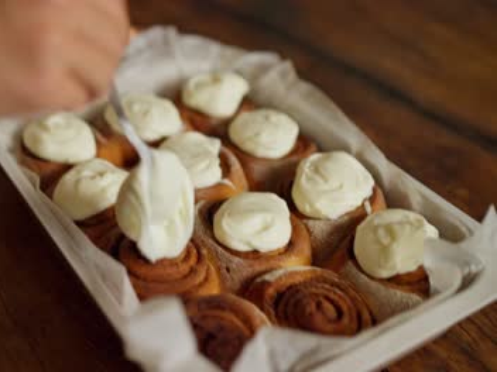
<question>What is the longest measurement of the baked pastry spiral near (311, 300)?</question>
<answer>approximately 72 mm</answer>
<question>Tell me the distance from the viewpoint to the baked pastry spiral near (311, 300).</question>
<answer>approximately 597 mm</answer>
